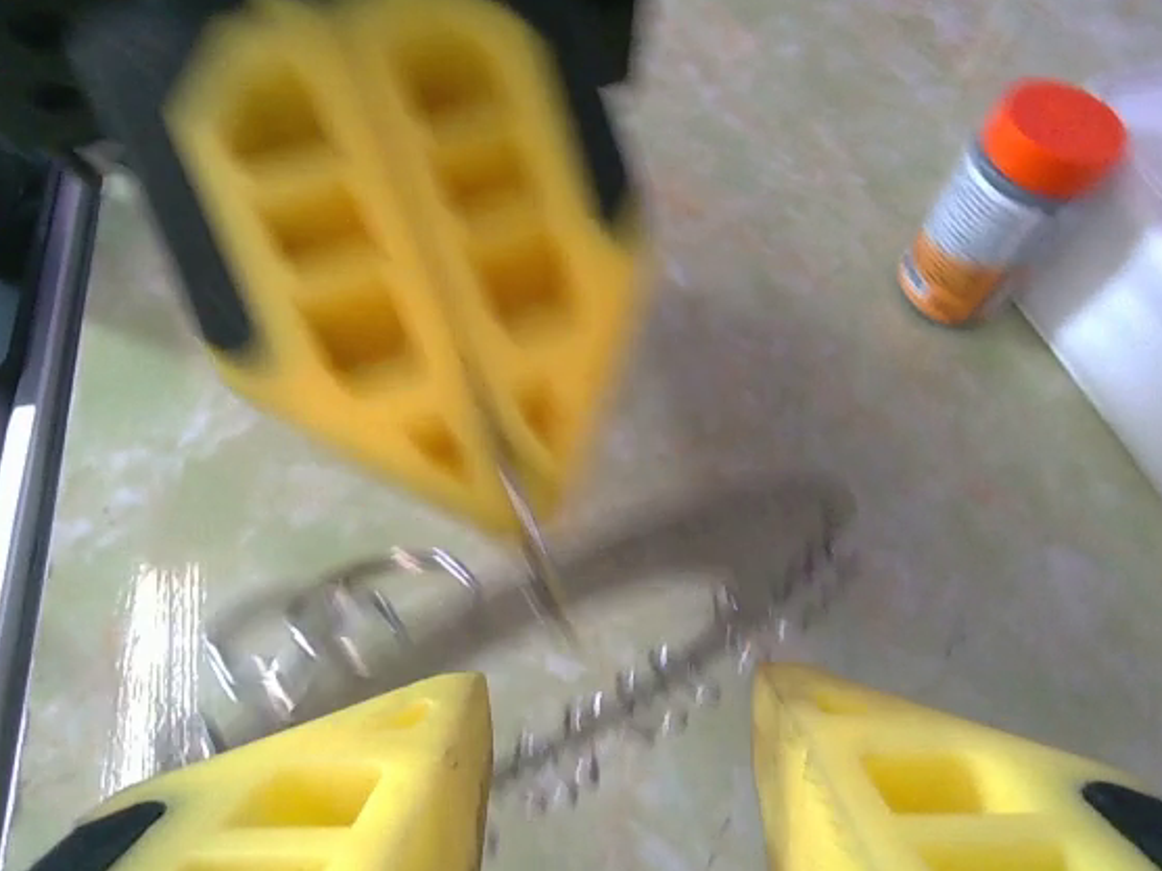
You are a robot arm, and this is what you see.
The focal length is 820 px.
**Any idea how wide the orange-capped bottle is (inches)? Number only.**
1.8

